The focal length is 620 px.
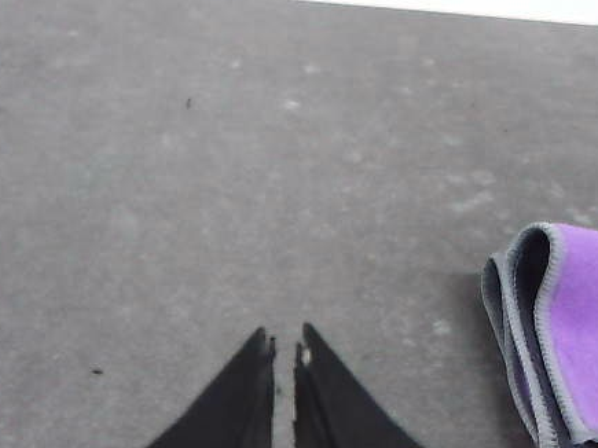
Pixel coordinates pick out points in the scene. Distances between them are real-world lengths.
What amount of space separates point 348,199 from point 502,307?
115 mm

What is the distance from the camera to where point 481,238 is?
360 millimetres

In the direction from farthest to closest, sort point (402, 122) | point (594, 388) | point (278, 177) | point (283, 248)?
point (402, 122), point (278, 177), point (283, 248), point (594, 388)

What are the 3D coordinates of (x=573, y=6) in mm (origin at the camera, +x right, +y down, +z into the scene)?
(312, -248, 712)

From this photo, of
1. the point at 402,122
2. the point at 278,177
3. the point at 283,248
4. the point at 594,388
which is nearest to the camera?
the point at 594,388

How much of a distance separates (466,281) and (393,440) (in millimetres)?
255

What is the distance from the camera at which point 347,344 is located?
283mm

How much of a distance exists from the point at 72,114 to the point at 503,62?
400 millimetres

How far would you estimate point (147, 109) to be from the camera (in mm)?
446

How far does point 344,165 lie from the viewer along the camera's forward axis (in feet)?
1.350

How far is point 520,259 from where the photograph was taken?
285mm

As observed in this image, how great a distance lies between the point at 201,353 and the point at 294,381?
168 mm

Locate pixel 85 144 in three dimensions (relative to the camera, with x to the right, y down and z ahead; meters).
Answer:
(-0.137, -0.051, 0.397)

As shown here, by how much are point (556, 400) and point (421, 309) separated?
3.01 inches

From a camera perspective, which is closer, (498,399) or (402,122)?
(498,399)

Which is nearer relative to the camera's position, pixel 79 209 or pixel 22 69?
pixel 79 209

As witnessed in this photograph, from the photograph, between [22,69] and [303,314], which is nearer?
[303,314]

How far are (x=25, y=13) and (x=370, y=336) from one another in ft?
1.581

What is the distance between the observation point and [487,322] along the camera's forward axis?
1.002ft

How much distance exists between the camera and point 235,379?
0.102 meters

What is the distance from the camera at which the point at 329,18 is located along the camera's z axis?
0.656m

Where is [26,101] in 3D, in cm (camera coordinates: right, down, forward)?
(-19.3, -8.8, 43.8)

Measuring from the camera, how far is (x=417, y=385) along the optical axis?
0.883 feet
